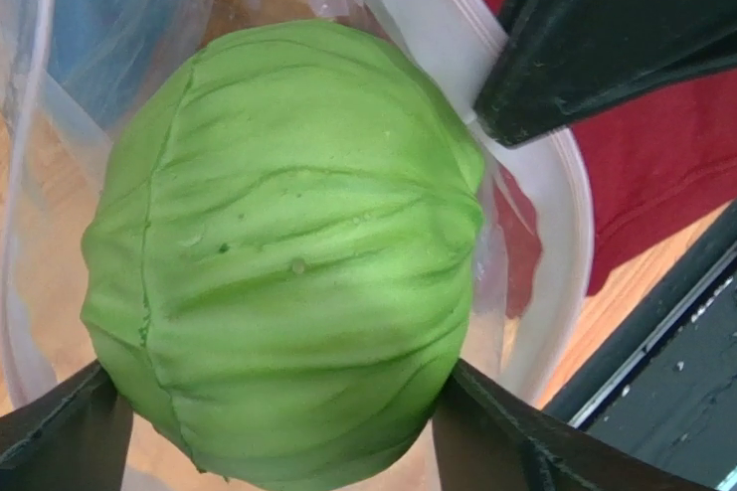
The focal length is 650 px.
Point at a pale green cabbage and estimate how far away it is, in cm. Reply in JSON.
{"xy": [280, 238], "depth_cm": 10.2}
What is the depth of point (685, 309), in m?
0.465
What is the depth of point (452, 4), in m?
0.109
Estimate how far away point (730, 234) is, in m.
0.461
